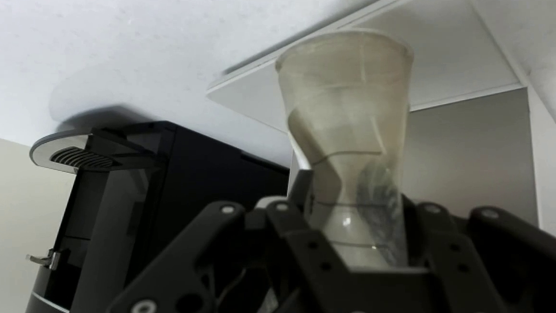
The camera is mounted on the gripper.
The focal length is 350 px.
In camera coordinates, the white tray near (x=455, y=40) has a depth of 7 in.
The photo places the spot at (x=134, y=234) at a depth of 14 in.
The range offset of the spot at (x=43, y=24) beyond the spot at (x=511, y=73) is 2 in.
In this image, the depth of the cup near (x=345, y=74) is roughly 6 in.
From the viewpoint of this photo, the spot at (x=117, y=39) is 10 in away.
